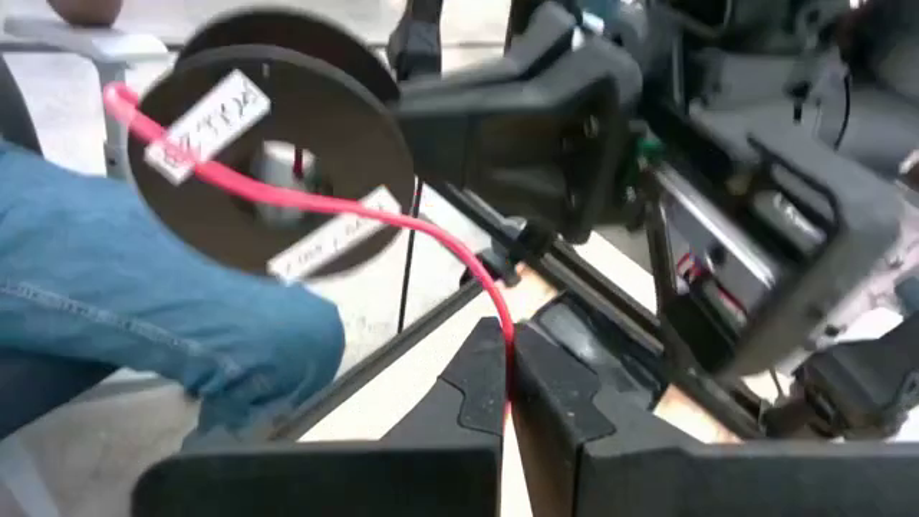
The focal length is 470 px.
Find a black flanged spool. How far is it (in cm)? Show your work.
Location: (276, 26)
Edges: (202, 27), (382, 63)
Span in pixels = sqrt((382 - 202)^2 + (63 - 27)^2) = 184 px
Physical span: about 4.5 cm
Distance from the camera = focal length * physical span / span in pixels = 470 * 4.5 / 184 = 11.5 cm
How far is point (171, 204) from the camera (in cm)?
11.5
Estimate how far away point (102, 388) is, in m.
0.931
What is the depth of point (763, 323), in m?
0.094
